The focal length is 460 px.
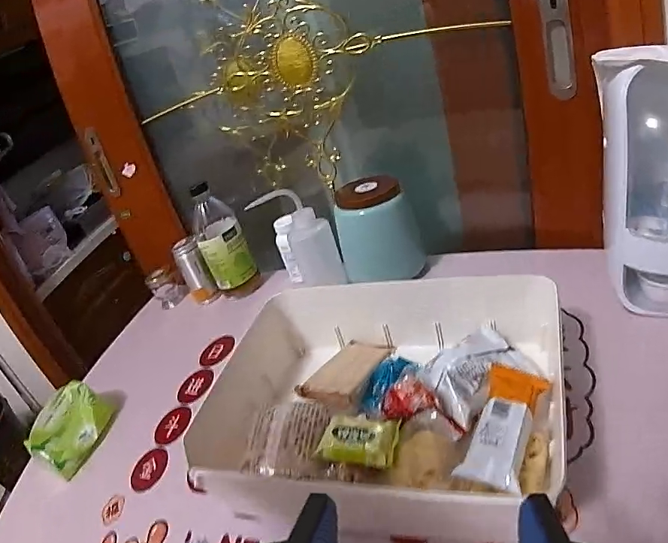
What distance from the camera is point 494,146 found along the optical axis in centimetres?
60.3

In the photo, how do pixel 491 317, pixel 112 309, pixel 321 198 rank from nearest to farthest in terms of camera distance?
pixel 491 317 < pixel 321 198 < pixel 112 309

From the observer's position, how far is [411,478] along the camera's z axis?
32.2 centimetres

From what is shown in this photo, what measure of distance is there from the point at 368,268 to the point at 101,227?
1.404m

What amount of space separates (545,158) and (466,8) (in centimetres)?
23.2

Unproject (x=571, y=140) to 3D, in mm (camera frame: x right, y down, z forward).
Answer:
(297, -190, 535)

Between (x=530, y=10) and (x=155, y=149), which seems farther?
(x=155, y=149)

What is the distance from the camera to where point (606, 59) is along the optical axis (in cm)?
35.5

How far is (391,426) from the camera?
370mm

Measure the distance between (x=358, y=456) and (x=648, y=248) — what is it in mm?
344

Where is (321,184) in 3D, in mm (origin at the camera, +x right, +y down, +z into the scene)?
(-23, -138, 719)

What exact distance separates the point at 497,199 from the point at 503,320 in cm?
26.2

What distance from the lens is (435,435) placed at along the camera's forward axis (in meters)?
0.341

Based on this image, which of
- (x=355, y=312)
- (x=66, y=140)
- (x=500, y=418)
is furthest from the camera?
(x=66, y=140)

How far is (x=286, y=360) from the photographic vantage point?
0.529 metres

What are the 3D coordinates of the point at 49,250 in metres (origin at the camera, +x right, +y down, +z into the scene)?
(-0.999, -0.137, 1.393)

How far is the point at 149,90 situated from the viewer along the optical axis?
27.78 inches

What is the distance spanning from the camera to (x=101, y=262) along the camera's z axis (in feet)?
5.203

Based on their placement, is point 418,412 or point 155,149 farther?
point 155,149

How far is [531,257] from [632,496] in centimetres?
38.1

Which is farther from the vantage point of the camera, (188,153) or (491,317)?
(188,153)

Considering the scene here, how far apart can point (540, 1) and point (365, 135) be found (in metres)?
0.309

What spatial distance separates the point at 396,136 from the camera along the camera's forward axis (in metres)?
0.645
